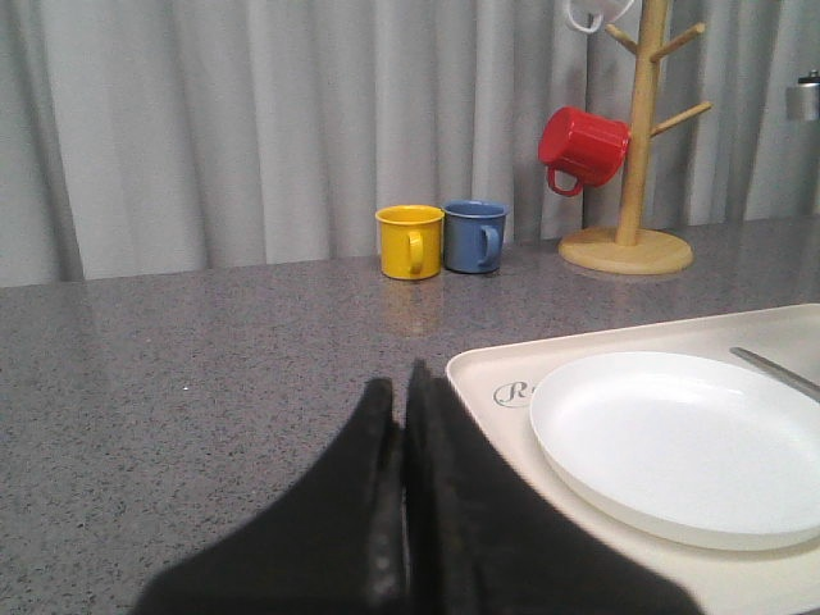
In this photo, the way the yellow mug at <411, 227> must go, left or right, to reach the round white plate at <696, 449> is right.
In the photo, the round white plate at <696, 449> appears, relative to the blue mug at <474, 223>, more to the right.
the on-screen vertical direction for getting the yellow mug at <411, 227> to the round white plate at <696, 449> is down
the on-screen vertical direction for getting the blue mug at <474, 223> to the round white plate at <696, 449> is down
In terms of distance from the viewer, the round white plate at <696, 449> is, compared with the blue mug at <474, 223>, closer.
